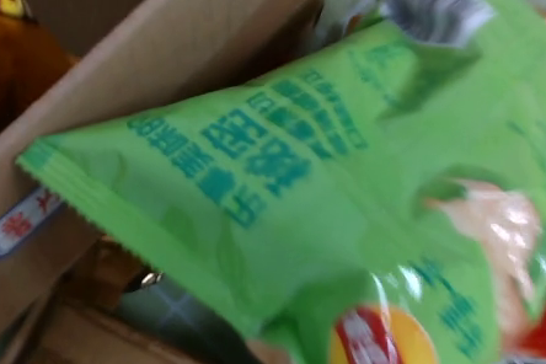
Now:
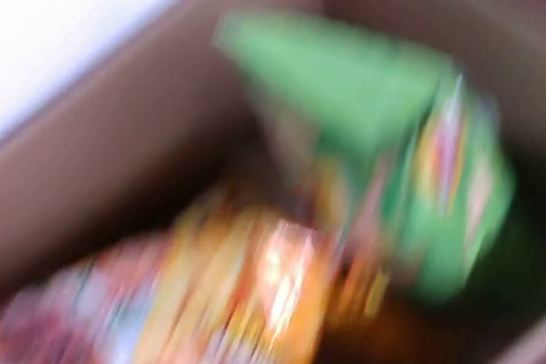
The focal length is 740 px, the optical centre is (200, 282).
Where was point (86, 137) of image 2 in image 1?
out of view
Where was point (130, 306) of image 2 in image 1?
out of view
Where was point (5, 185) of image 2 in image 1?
out of view
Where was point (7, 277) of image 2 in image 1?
out of view
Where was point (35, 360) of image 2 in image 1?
out of view
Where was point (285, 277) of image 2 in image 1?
out of view
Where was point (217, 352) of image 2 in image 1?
out of view
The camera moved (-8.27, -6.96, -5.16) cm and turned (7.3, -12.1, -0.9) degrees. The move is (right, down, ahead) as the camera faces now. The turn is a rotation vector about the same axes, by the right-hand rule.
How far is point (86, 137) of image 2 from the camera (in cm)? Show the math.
In image 1: out of view, so can't triangulate
Depth ≈ 33.6 cm
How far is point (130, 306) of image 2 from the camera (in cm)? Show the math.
In image 1: out of view, so can't triangulate
Depth ≈ 29.1 cm
